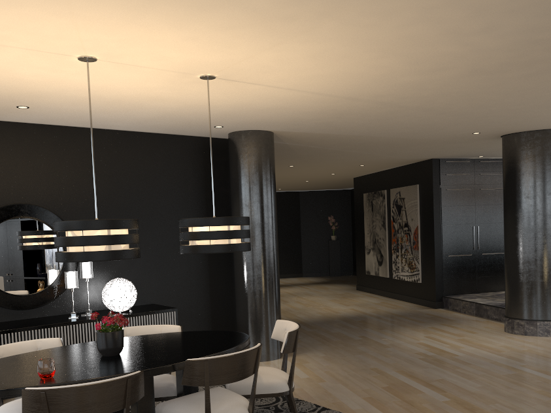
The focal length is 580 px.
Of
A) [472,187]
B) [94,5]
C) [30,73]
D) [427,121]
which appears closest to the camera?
[94,5]

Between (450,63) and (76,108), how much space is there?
3.28 meters

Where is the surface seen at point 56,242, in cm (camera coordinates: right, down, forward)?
(-139, 23, 372)

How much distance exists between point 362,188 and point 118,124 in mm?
8154

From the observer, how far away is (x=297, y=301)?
12.2 metres

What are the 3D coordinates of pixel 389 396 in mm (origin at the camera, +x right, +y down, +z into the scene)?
(1044, 1737, 5104)

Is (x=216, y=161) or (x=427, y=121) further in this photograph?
(x=216, y=161)

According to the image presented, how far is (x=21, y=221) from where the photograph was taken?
5.88 meters

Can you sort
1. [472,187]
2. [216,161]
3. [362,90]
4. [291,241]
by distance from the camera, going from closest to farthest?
[362,90], [216,161], [472,187], [291,241]

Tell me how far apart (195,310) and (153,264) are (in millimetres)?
791

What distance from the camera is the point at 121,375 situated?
130 inches

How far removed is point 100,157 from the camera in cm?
642

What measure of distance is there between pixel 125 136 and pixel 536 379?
503cm

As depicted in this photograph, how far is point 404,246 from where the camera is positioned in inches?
449

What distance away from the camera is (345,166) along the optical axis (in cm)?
1130

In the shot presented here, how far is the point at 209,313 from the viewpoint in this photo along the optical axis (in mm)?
7100

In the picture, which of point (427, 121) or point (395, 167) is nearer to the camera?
point (427, 121)

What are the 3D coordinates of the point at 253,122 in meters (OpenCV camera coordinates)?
(-0.23, -0.90, 6.39)

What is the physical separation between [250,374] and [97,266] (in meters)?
3.17

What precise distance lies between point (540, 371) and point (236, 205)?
3.81m

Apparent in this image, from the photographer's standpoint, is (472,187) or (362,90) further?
(472,187)

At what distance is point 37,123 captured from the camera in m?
6.04

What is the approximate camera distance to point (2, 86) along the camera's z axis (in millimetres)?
4577
